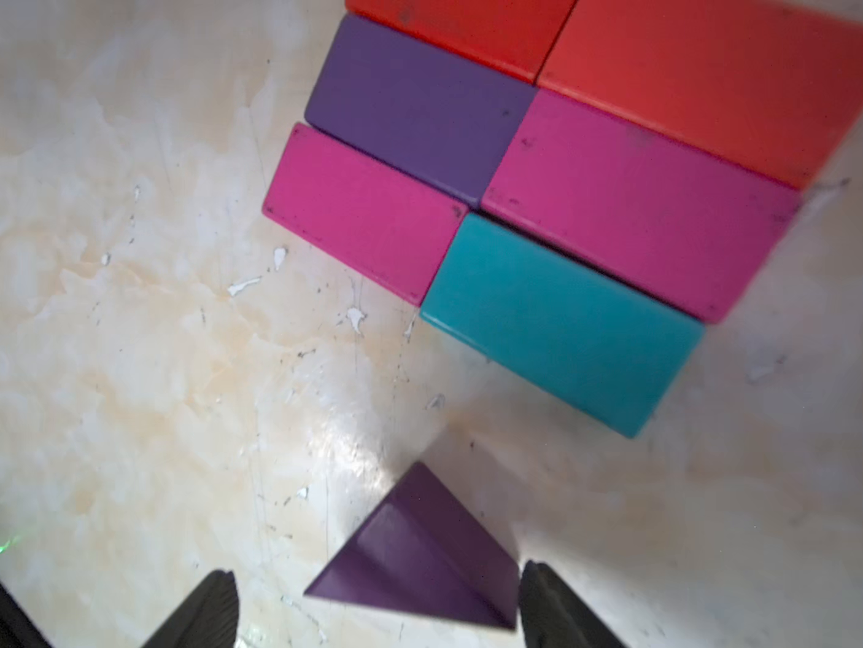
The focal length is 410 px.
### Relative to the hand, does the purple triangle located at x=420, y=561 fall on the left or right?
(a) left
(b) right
b

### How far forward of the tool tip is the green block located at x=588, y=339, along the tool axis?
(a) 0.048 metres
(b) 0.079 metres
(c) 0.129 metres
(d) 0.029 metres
d

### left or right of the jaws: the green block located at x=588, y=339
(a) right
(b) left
a

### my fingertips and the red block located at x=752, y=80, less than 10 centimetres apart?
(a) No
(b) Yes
a

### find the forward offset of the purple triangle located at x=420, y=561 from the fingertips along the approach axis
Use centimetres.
0.9 centimetres

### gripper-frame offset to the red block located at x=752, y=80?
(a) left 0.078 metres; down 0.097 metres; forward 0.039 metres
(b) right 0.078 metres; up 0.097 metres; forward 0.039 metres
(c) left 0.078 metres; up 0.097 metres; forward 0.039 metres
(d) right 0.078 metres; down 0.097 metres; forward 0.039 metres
b

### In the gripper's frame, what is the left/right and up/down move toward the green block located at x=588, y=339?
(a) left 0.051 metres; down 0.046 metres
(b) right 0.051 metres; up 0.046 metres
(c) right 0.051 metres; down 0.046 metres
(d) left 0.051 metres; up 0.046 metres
b

